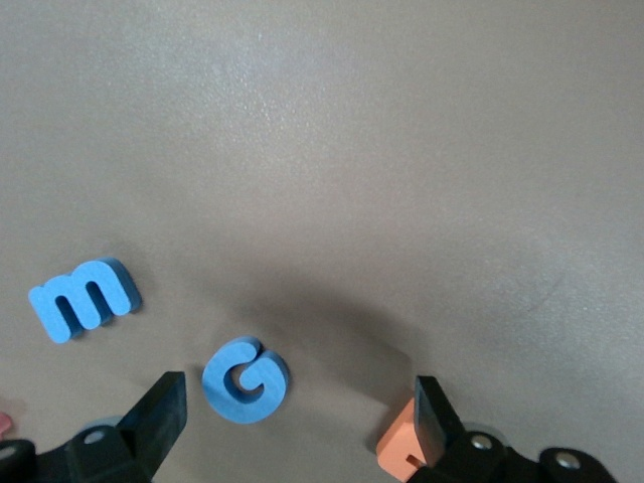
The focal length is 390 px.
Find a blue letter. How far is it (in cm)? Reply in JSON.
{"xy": [265, 374], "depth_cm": 14.9}
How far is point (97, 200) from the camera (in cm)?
15.0
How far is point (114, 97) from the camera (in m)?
0.14
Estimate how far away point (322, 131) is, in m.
0.14
